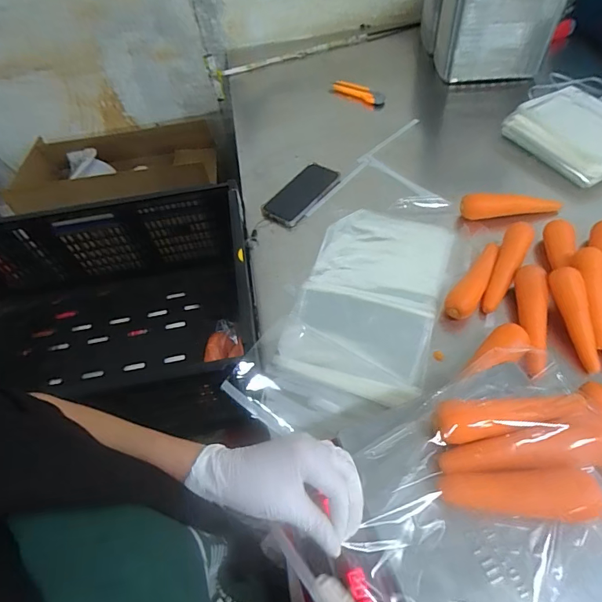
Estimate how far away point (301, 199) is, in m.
0.798
